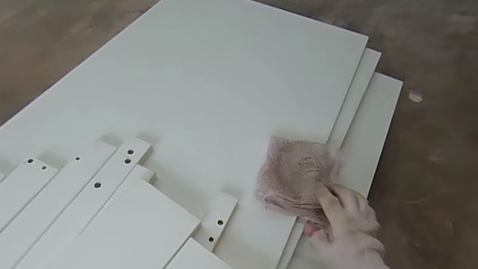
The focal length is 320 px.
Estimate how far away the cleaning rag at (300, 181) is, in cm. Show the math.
Endpoints: (307, 141), (290, 216)
Physical size ≈ 14.3 cm
Size in pixels = √((307 - 290)² + (216 - 141)²) = 77 px
Distance = focal length × physical size / size in pixels = 320 × 14.3 / 77 = 59.4 cm
